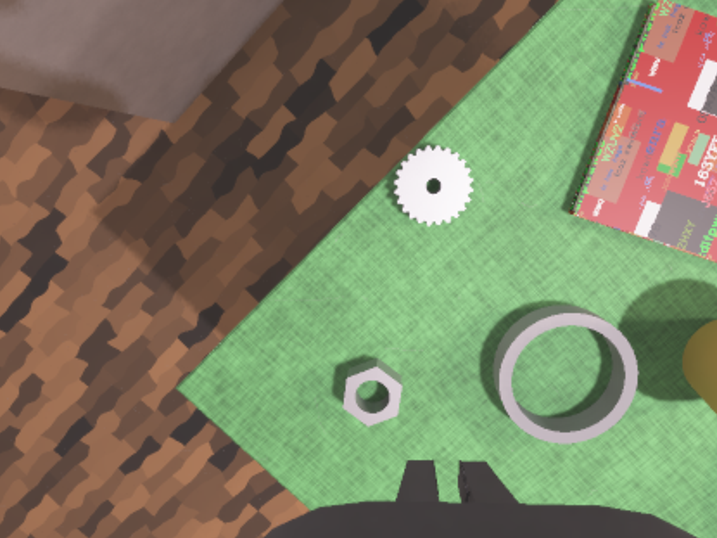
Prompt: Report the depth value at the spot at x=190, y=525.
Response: 1301 millimetres

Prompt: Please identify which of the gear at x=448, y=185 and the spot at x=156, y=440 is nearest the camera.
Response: The gear at x=448, y=185

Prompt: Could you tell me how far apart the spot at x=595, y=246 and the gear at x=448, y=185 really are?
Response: 111 millimetres

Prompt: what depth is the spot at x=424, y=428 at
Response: 434 millimetres

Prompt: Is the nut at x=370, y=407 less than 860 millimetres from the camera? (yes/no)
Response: Yes

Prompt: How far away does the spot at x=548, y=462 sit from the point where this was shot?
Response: 433 millimetres

